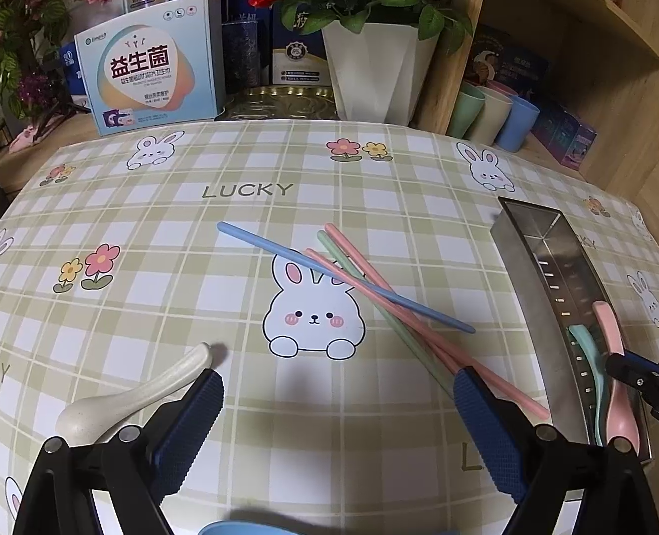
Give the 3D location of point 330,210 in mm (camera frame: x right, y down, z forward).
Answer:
(1, -54, 288)

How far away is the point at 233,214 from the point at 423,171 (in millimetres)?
226

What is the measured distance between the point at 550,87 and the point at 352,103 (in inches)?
23.39

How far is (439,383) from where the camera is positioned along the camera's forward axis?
188 mm

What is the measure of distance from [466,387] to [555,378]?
0.147 metres

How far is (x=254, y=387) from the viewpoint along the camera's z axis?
0.179 metres

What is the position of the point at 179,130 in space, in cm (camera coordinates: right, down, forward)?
(-22.2, -20.6, 38.9)

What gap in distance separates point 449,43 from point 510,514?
1.514 feet

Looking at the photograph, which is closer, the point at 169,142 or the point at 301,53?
the point at 169,142

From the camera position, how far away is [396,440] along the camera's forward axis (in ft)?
0.536

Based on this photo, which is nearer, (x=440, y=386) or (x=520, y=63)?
(x=440, y=386)

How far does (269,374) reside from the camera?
7.30 inches

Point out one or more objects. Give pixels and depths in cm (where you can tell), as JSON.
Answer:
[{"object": "white flower pot", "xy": [374, 71], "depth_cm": 35.1}, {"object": "printed box", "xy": [153, 76], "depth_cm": 38.9}, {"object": "white spoon", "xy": [138, 397], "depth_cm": 16.3}, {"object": "tray", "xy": [534, 282], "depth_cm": 21.1}, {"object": "pink spoon", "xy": [621, 420]}]

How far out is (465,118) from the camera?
410 millimetres

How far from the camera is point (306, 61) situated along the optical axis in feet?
1.795

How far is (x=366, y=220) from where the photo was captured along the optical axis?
283 mm

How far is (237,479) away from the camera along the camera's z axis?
0.464 feet

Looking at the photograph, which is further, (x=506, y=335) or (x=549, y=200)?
(x=549, y=200)
